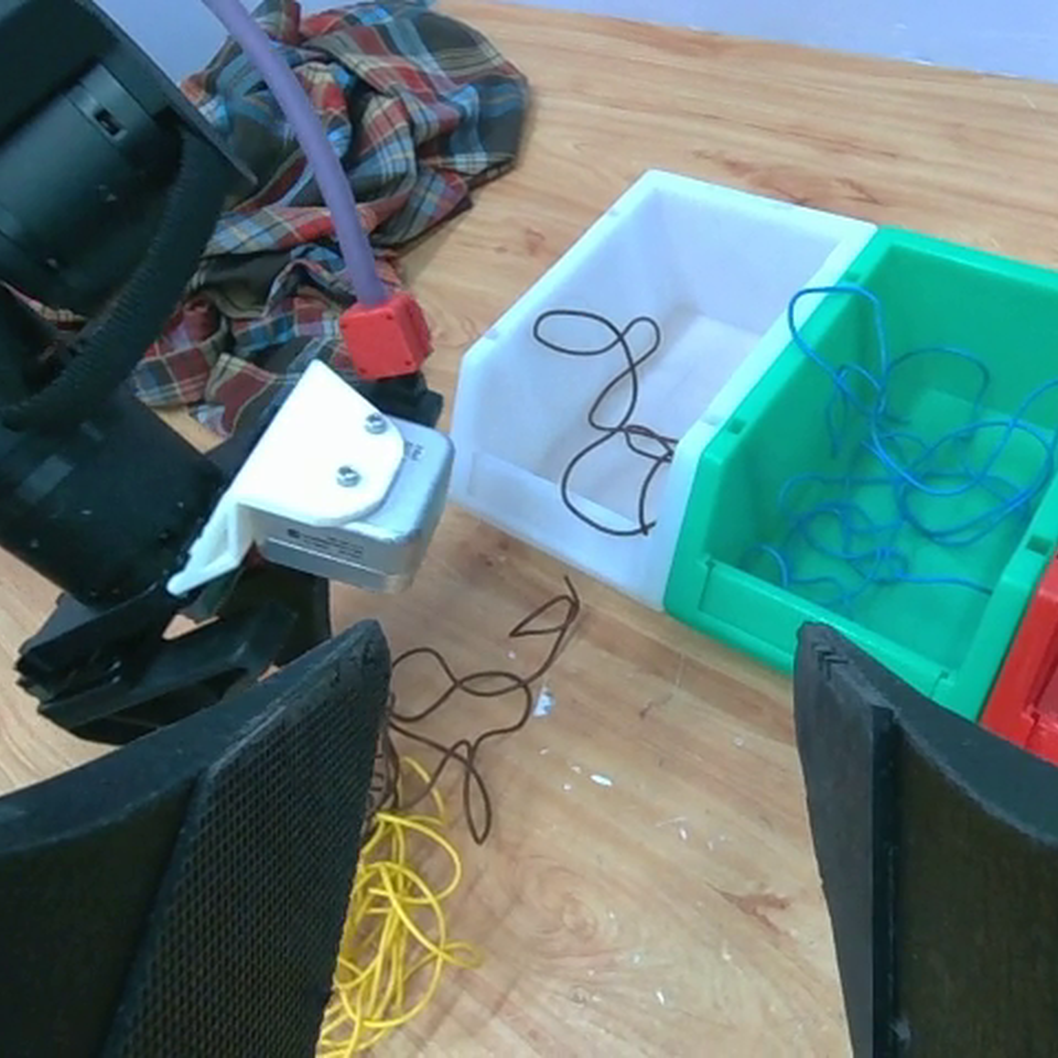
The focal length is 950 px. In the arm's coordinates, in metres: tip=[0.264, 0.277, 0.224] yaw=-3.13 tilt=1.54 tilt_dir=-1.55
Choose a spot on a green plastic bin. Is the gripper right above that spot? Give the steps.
Green plastic bin: at (1050, 325)
Where the gripper would land: (732, 975)
Error right in the image ~ 0.146 m
Error up in the image ~ 0.215 m
Image right, in the arm's axes = (cos(yaw), sin(yaw)) = (cos(-3.13), sin(-3.13)) = (-1.000, -0.012)
Image up, in the arm's axes = (-sin(yaw), cos(yaw)) = (0.012, -1.000)
Move = error right * image right + error up * image up = 0.146 * (-1.000, -0.012) + 0.215 * (0.012, -1.000) = (-0.143, -0.217) m
Goal = tip + move = (0.264, 0.277) + (-0.143, -0.217) = (0.121, 0.060) m
Length of the move = sqrt((-0.143)**2 + (-0.217)**2) = 0.260 m
Lined up (within 0.02 m)? 0.260 >= 0.02, so no
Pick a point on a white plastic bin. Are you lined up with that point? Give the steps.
White plastic bin: at (699, 252)
Where the gripper would land: (732, 975)
Error right in the image ~ 0.009 m, after correcting for the viewing angle (in raw pixels, the point is left of the landing spot)
Error up in the image ~ 0.313 m
Image right, in the arm's axes = (cos(yaw), sin(yaw)) = (cos(-3.13), sin(-3.13)) = (-1.000, -0.012)
Image up, in the arm's axes = (-sin(yaw), cos(yaw)) = (0.012, -1.000)
Move = error right * image right + error up * image up = 0.009 * (-1.000, -0.012) + 0.313 * (0.012, -1.000) = (-0.005, -0.313) m
Goal = tip + move = (0.264, 0.277) + (-0.005, -0.313) = (0.259, -0.036) m
Length of the move = sqrt((-0.005)**2 + (-0.313)**2) = 0.313 m
Lined up (within 0.02 m)? 0.313 >= 0.02, so no
